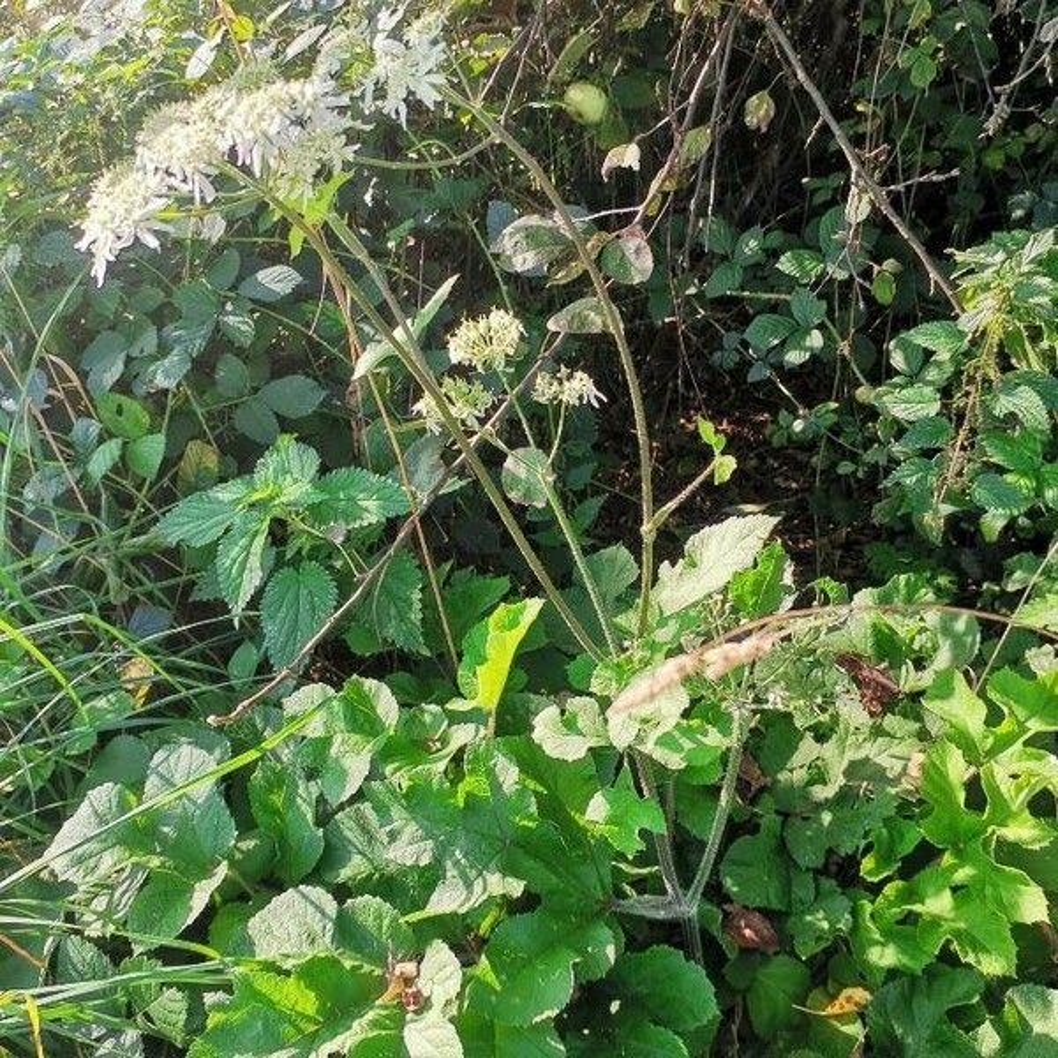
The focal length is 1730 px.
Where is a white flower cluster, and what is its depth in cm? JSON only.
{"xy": [457, 402], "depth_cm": 128.5}
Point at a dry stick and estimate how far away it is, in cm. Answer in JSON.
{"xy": [379, 563], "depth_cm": 144.7}
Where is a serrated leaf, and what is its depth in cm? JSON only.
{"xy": [711, 561], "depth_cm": 133.5}
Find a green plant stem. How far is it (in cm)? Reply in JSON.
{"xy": [614, 334], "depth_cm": 119.4}
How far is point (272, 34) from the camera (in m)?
1.634
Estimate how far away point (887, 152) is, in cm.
191.3
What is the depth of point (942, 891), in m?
1.295
